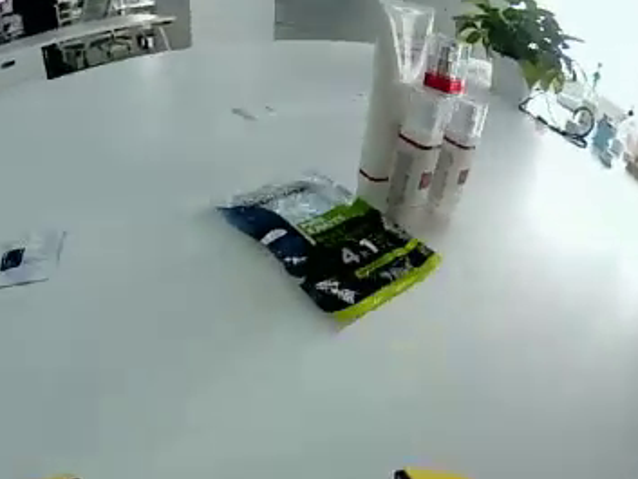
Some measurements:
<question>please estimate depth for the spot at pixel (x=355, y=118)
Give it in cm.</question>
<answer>53.0 cm</answer>
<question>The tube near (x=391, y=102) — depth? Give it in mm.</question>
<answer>276 mm</answer>
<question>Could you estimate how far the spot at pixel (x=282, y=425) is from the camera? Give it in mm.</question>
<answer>175 mm</answer>
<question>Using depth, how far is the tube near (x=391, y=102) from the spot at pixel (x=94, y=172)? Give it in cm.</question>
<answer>29.5 cm</answer>
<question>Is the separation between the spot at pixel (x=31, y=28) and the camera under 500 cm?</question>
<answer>yes</answer>
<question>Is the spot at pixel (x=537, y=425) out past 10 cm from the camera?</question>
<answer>yes</answer>
